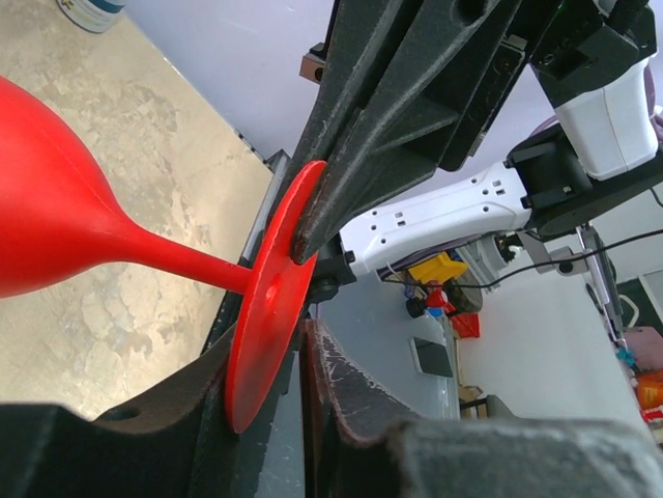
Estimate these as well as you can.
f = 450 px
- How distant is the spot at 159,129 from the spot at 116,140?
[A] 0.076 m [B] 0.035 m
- A
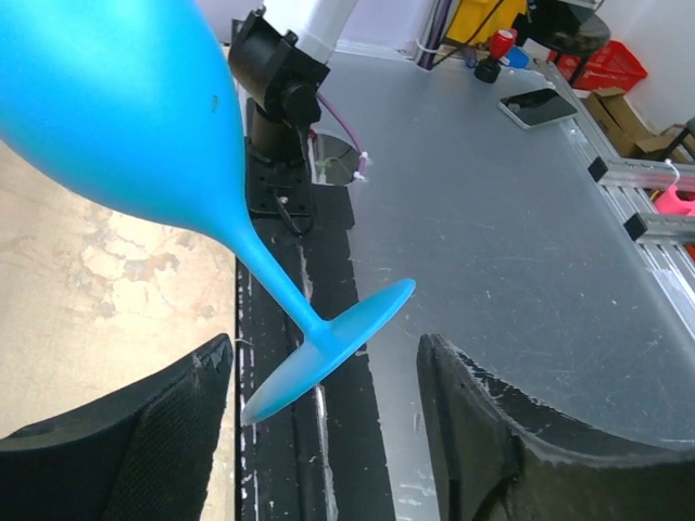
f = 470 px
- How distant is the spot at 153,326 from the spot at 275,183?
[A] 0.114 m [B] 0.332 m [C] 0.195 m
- C
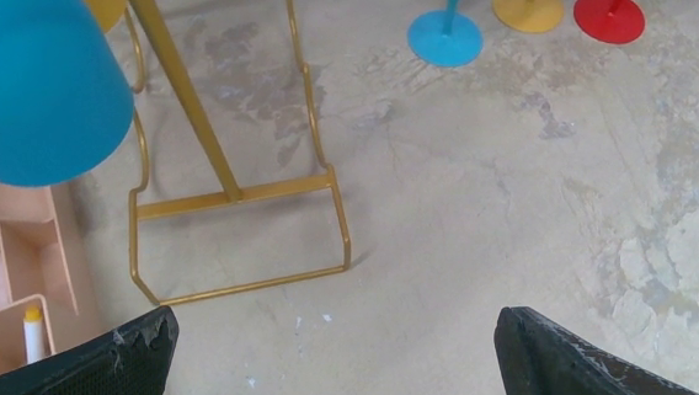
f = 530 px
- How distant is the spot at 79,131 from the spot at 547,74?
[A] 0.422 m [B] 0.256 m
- A
